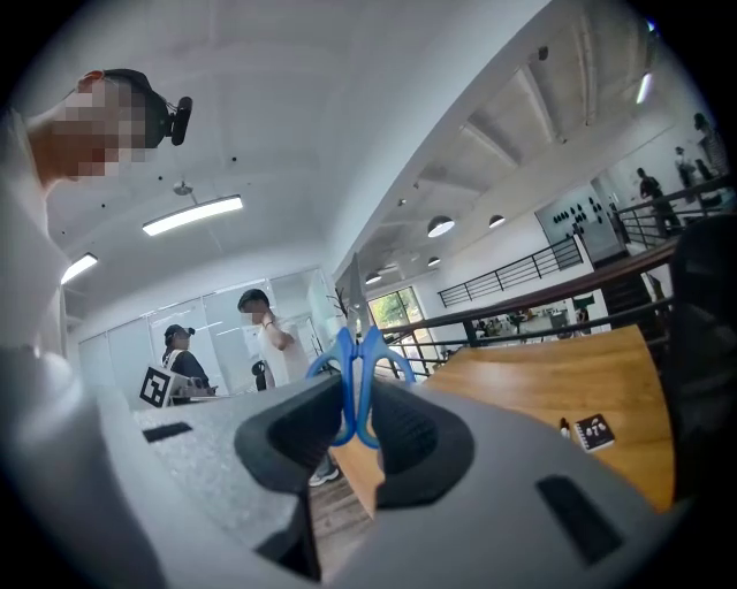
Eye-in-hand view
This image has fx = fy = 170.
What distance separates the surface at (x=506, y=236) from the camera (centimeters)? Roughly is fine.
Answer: 493 centimeters
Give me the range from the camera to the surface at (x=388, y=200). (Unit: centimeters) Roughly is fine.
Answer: 149 centimeters
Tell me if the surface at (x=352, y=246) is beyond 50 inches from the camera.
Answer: yes
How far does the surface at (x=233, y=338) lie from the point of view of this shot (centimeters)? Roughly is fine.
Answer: 212 centimeters
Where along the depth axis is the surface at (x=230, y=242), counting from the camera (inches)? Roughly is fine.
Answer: 95 inches
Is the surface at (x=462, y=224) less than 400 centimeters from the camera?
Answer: no
